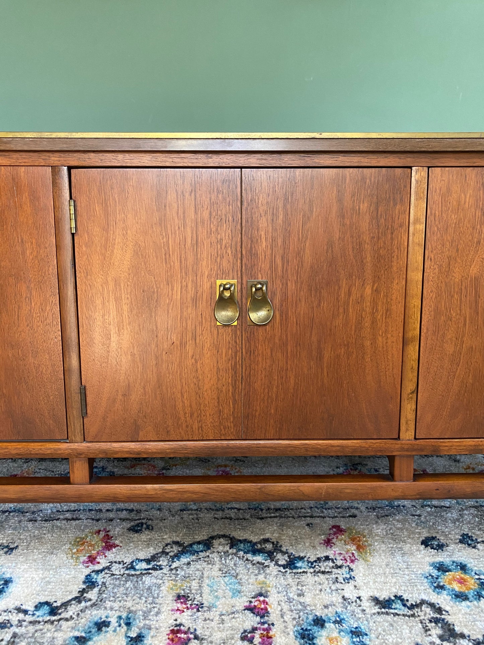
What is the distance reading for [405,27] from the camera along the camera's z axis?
1.05 metres

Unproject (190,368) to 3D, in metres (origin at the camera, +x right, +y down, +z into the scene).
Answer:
(-0.09, 0.08, 0.69)

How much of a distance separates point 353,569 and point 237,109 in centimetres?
111

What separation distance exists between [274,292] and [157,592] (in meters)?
0.51

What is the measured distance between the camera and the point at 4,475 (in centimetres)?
98

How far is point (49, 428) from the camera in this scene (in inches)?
27.6

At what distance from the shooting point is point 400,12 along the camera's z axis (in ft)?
3.43

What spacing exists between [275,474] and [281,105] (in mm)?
958

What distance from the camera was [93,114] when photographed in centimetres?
107

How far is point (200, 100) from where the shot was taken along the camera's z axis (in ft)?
3.49

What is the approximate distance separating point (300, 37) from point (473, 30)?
1.57 feet

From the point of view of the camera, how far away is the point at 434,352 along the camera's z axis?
690 millimetres

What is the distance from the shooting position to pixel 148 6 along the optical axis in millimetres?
1024

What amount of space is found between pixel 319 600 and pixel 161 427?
37 cm

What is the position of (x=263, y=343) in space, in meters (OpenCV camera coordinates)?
(0.04, 0.04, 0.69)

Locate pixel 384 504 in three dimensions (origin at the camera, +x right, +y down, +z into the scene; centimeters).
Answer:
(30, 39, 82)

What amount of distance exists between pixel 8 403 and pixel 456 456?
3.55 feet

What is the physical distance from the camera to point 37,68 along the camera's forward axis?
1.04 metres

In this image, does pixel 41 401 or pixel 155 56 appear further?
pixel 155 56

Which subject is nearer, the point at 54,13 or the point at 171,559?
the point at 171,559

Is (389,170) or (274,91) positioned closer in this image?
(389,170)
